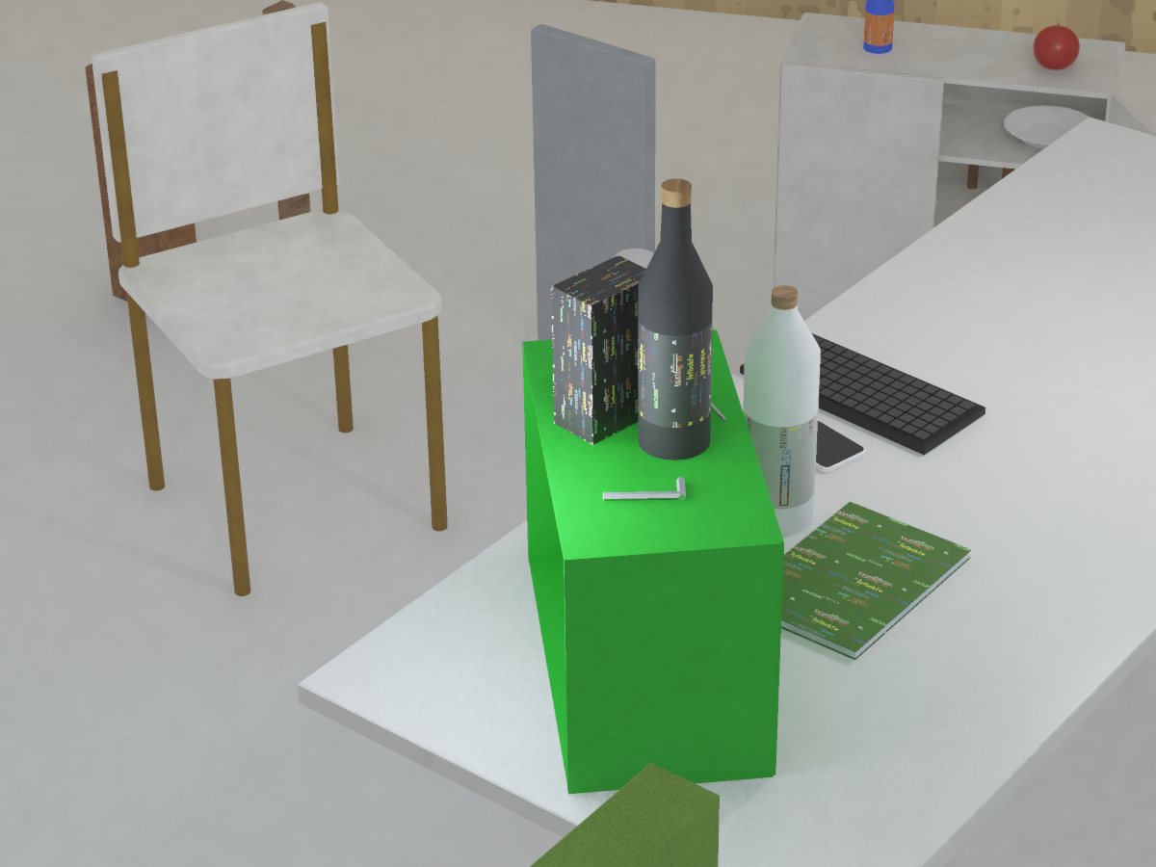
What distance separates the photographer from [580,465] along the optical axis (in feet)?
9.007

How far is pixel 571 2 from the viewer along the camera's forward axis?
6.646 meters

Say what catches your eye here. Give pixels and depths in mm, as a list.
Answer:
- hex key (649, 495): 2685 mm

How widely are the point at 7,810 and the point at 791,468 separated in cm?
155.2

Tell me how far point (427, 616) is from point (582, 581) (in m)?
0.454

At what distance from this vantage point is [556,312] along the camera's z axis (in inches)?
107.73

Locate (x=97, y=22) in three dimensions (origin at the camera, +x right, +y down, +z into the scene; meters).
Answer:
(-1.197, -1.024, 6.573)

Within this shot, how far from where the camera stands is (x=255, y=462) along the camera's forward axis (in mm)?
4854

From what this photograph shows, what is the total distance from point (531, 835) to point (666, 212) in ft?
5.194

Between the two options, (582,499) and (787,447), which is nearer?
(582,499)

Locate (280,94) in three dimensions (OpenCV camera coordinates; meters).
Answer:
(-0.511, -0.583, 4.539)

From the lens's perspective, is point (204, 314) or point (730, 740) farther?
point (204, 314)

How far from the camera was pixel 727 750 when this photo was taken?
275.4 centimetres

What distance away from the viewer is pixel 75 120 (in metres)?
6.095

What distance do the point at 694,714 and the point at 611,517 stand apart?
0.755 ft

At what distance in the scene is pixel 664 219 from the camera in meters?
2.634

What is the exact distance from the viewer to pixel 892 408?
336.6 centimetres

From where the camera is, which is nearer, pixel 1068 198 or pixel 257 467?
pixel 1068 198
